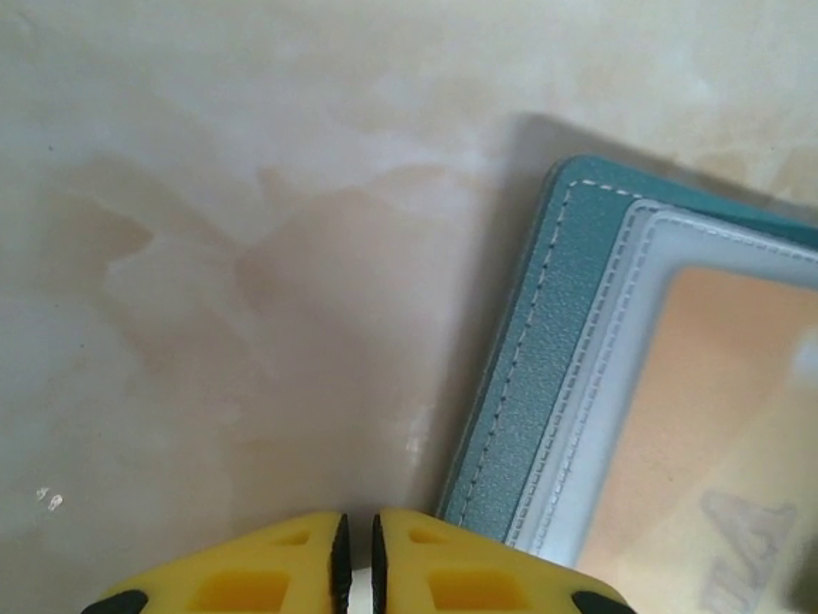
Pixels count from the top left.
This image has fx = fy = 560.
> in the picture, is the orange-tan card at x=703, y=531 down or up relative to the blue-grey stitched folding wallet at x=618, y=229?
Down.
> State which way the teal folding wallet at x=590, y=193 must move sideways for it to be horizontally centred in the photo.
Left.
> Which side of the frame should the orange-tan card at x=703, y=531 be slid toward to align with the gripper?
Left.
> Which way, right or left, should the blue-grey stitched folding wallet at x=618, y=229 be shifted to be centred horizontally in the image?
Left.
